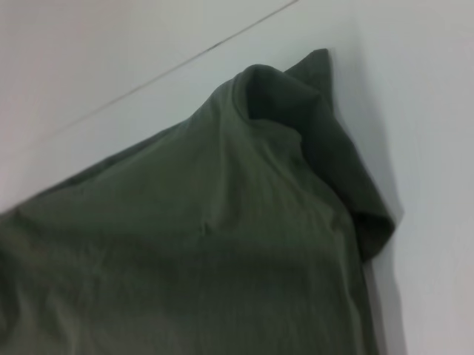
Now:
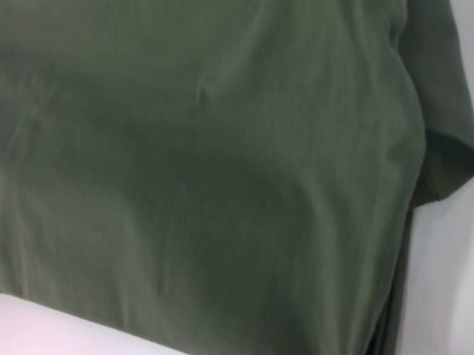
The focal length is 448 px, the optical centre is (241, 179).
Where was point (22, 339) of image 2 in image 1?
out of view
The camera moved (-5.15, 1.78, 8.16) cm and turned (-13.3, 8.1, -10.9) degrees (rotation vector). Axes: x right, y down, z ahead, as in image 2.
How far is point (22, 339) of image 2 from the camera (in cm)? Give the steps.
Match in image 1: out of view, so can't triangulate
Depth by eye ≈ 30.4 cm
